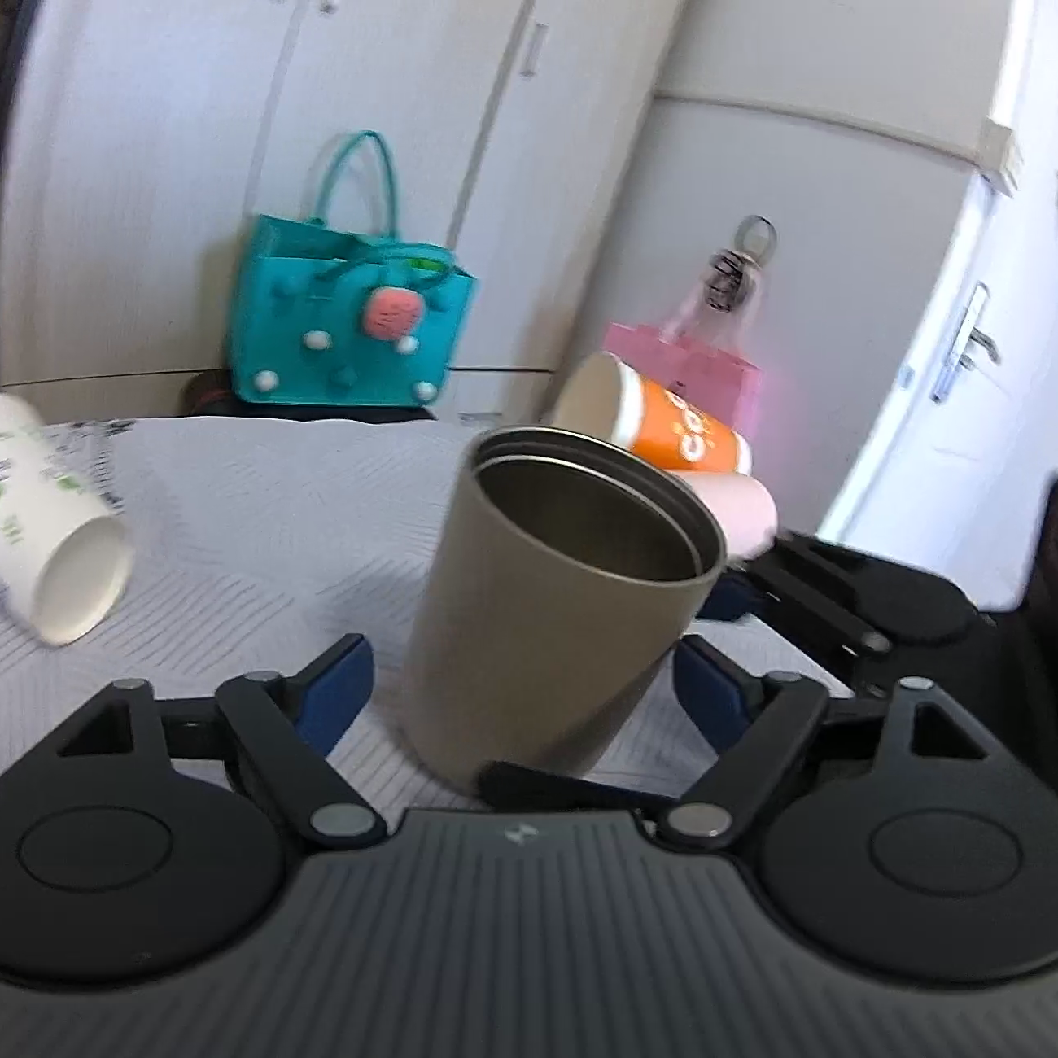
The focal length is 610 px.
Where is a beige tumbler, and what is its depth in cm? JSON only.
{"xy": [574, 563], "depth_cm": 13.2}
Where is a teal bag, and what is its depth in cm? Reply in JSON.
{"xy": [335, 317], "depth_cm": 67.9}
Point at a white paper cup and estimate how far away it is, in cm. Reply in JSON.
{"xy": [45, 578], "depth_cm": 14.7}
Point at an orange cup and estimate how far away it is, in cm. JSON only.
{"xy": [606, 402], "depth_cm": 38.7}
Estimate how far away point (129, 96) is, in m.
0.503
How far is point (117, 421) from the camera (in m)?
0.286
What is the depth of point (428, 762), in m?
0.180
